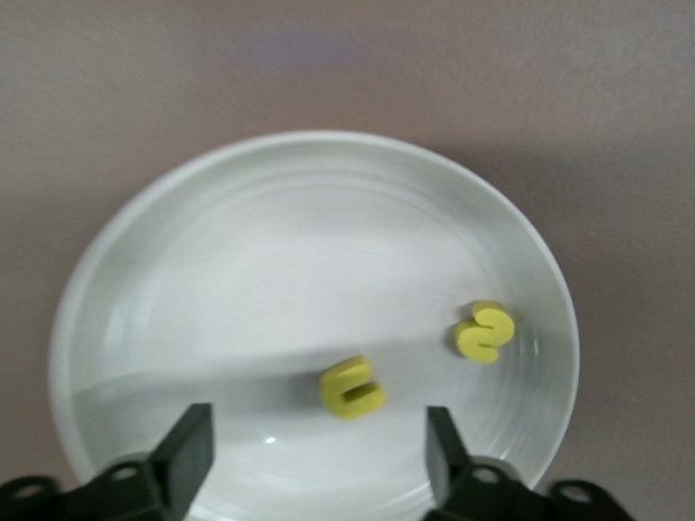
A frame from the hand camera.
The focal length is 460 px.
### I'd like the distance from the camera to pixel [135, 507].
Approximately 9.9 cm.

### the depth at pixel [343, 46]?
That's 16.6 cm.

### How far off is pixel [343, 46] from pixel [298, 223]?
Around 6.8 cm.

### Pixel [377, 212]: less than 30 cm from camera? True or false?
True

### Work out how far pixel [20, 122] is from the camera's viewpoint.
That's 16.6 cm.

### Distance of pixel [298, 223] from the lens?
17.9 cm.

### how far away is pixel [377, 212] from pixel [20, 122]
Looks like 13.6 cm.

